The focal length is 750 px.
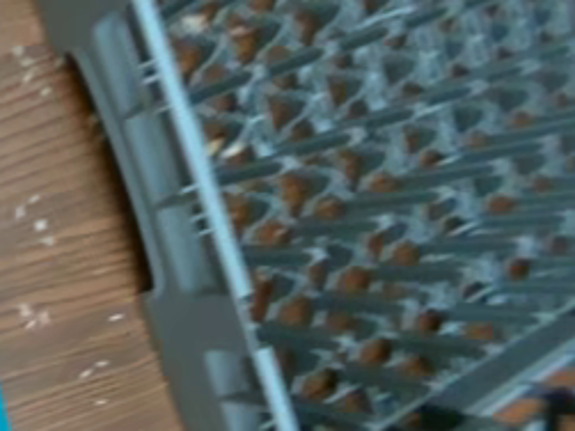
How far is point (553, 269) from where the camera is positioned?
64.2 centimetres

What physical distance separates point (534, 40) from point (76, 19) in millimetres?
390

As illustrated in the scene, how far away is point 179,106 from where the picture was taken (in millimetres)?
366

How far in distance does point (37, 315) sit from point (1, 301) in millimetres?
24

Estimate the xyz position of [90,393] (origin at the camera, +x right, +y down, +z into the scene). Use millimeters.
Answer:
(-118, 108, 434)

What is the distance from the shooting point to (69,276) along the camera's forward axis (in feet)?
1.415

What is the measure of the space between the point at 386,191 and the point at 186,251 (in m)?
0.196

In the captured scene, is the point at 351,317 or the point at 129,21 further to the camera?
the point at 351,317

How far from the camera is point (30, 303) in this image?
41.6 cm

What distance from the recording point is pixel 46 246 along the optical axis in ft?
1.390

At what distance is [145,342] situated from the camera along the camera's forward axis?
45.8cm

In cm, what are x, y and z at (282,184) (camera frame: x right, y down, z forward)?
(-0.5, -2.0, 50.9)

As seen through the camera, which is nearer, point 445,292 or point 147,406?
point 147,406

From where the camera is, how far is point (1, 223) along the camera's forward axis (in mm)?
408

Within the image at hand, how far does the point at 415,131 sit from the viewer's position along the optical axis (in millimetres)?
574

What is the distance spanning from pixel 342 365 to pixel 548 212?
0.214 metres

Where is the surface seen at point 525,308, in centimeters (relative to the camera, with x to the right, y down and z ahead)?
(17.3, 7.0, 60.4)

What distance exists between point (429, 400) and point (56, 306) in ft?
0.917

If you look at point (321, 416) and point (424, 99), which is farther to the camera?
point (424, 99)

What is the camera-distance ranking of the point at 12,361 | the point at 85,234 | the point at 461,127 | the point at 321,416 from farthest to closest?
the point at 461,127 → the point at 321,416 → the point at 85,234 → the point at 12,361

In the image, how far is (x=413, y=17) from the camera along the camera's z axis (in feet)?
1.853

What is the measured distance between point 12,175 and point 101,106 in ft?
0.220

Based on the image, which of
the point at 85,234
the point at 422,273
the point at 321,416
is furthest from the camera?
the point at 422,273
